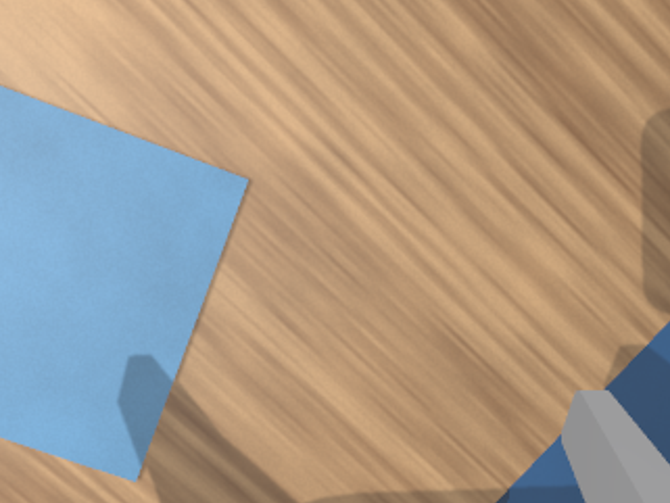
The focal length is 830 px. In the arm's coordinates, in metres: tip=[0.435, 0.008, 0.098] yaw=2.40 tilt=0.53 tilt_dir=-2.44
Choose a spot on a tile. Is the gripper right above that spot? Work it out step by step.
Tile: pixel (32, 272)
Spot straight below the gripper: (240, 347)
Error right in the picture ~ -0.051 m
Error up in the picture ~ 0.020 m
Picture right, in the arm's axes = (cos(yaw), sin(yaw)) = (cos(2.40), sin(2.40)) = (-0.737, 0.675)
Picture up, in the arm's axes = (-sin(yaw), cos(yaw)) = (-0.675, -0.737)
Move = error right * picture right + error up * picture up = -0.051 * (-0.737, 0.675) + 0.020 * (-0.675, -0.737) = (0.024, -0.049) m
Target = tip + move = (0.435, 0.008) + (0.024, -0.049) = (0.459, -0.041) m
Length of the move = sqrt(0.024**2 + (-0.049)**2) = 0.055 m
Lined up (within 0.02 m)? 0.055 >= 0.02, so no
